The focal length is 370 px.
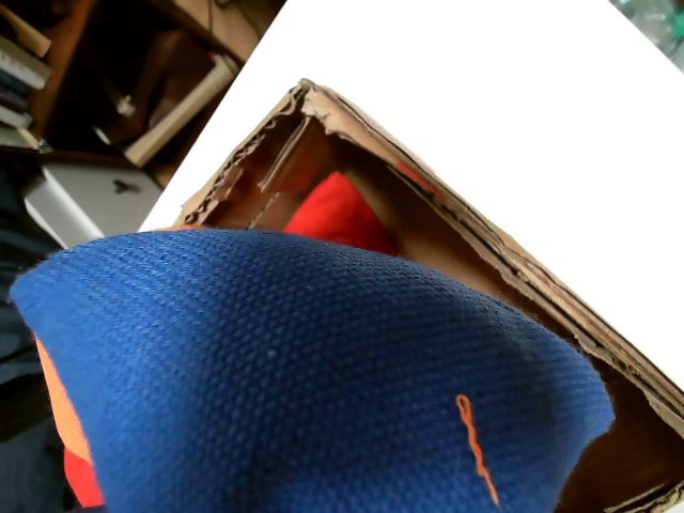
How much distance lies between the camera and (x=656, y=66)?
0.136m

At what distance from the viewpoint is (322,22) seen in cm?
16.5

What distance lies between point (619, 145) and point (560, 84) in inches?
1.32

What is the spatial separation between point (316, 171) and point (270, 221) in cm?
2.5

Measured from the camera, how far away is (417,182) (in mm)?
87

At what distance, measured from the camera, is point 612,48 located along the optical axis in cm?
13.8

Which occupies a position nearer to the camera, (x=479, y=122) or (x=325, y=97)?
(x=325, y=97)

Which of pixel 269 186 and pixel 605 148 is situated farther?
pixel 605 148

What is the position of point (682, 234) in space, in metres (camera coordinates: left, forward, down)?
(-0.139, 0.148, -0.011)

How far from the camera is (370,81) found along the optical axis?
0.547ft

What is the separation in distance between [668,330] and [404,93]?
154 millimetres

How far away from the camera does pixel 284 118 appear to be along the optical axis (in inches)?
3.61

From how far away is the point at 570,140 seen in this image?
0.151m

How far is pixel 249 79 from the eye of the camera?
0.591ft

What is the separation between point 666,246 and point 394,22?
0.146 meters

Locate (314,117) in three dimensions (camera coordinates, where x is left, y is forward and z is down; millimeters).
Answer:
(6, 92, -36)

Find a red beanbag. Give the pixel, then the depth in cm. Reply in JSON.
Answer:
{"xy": [337, 214], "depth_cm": 13.0}

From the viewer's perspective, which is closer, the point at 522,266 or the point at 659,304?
the point at 522,266
